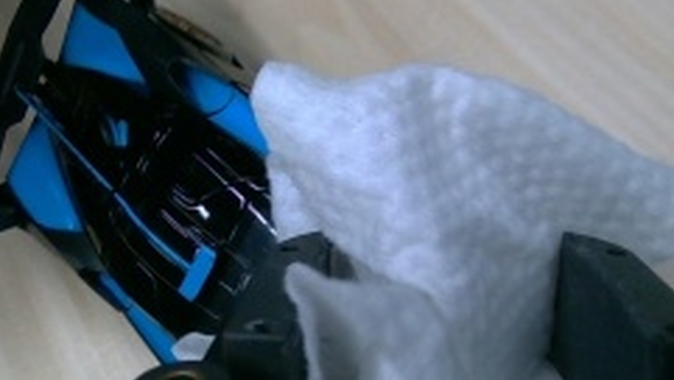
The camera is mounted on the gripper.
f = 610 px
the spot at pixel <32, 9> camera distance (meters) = 0.15
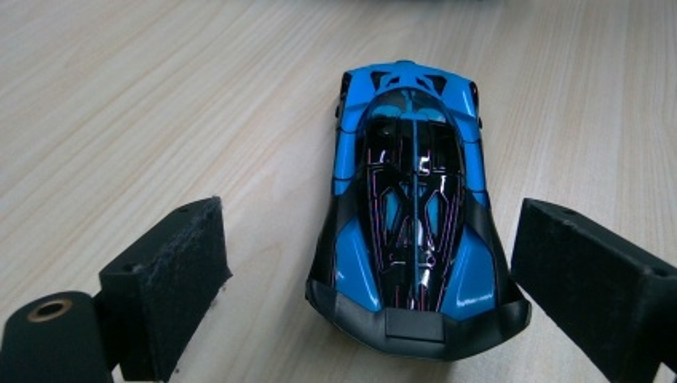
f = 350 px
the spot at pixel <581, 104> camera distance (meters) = 0.19
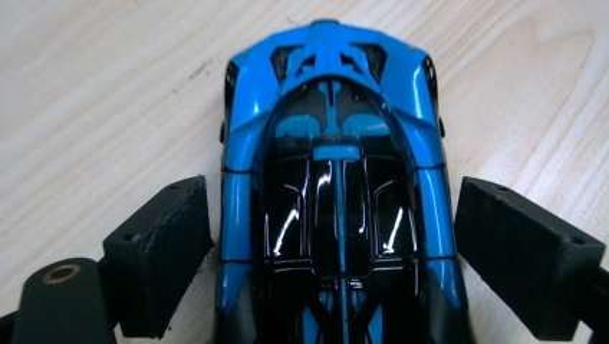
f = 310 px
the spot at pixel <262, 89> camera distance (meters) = 0.08
